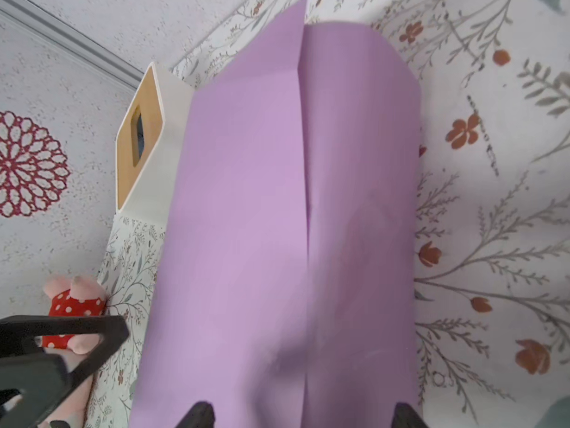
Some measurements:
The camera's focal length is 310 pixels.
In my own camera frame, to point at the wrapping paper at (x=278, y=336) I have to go up.
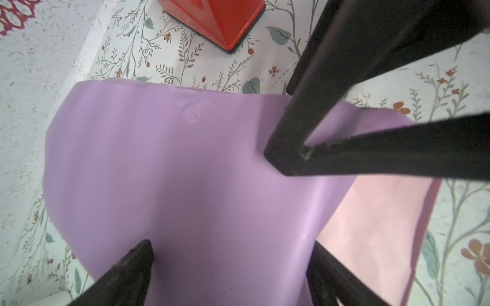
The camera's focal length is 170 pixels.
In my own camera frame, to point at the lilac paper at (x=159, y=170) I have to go up.
